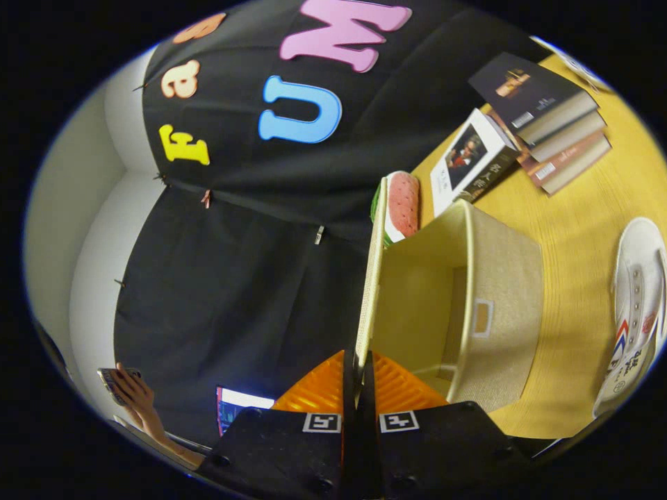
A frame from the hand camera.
Guess how far the surface at (344, 335) is from the lens. In cm, please. A rough figure will do. Write numbers in words. -> one hundred three centimetres
Which of the surface at (206, 340) and the surface at (524, 379) is at the front, depth-wise? -> the surface at (524, 379)
Is the surface at (356, 223) further back in the scene than the surface at (407, 155)? Yes or no? -> yes
Has the surface at (521, 169) got more than 20 centimetres of space between it and the camera? Yes or no? -> yes
